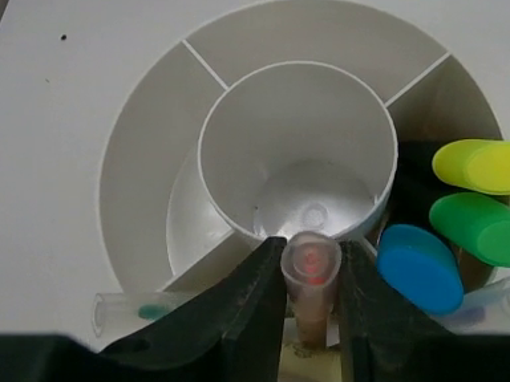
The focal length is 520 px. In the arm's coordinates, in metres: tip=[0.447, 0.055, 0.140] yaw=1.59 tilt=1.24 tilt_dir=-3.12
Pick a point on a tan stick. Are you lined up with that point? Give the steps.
Tan stick: pixel (311, 263)
Going straight down, the gripper lands at: (310, 248)
Offset right in the image ≈ 0.001 m
Offset up in the image ≈ -0.008 m
Image right, in the arm's axes = (cos(yaw), sin(yaw)) = (cos(1.59), sin(1.59)) = (-0.019, 1.000)
Image up, in the arm's axes = (-sin(yaw), cos(yaw)) = (-1.000, -0.019)
Move = offset right * image right + offset up * image up = 0.001 * (-0.019, 1.000) + (-0.008) * (-1.000, -0.019) = (0.008, 0.001) m
New position = tip + move = (0.447, 0.055) + (0.008, 0.001) = (0.455, 0.056) m
Length of the move = sqrt(0.008^2 + 0.001^2) = 0.008 m
Lined up (within 0.02 m)? 0.008 < 0.02, so yes
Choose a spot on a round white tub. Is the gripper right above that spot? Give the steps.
Round white tub: pixel (142, 169)
Going straight down, the gripper lands at: (310, 248)
Offset right in the image ≈ -0.068 m
Offset up in the image ≈ 0.042 m
Image right, in the arm's axes = (cos(yaw), sin(yaw)) = (cos(1.59), sin(1.59)) = (-0.019, 1.000)
Image up, in the arm's axes = (-sin(yaw), cos(yaw)) = (-1.000, -0.019)
Move = offset right * image right + offset up * image up = -0.068 * (-0.019, 1.000) + 0.042 * (-1.000, -0.019) = (-0.041, -0.069) m
New position = tip + move = (0.447, 0.055) + (-0.041, -0.069) = (0.406, -0.014) m
Length of the move = sqrt((-0.041)^2 + (-0.069)^2) = 0.080 m
Lined up (within 0.02 m)? 0.080 >= 0.02, so no
